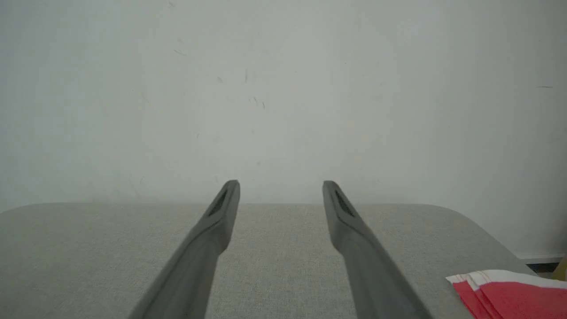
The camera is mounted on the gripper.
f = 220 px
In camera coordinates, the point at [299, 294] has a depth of 25.2 cm.
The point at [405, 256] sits 30.6 cm from the camera.
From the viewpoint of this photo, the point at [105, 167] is 63.2 cm away.
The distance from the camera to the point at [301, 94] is 50.0 cm.
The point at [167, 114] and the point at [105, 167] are 27.8 cm apart.
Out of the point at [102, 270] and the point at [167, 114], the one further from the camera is the point at [167, 114].
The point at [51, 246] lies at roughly 33.2 cm from the camera.
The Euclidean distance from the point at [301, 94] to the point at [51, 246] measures 53.4 cm.
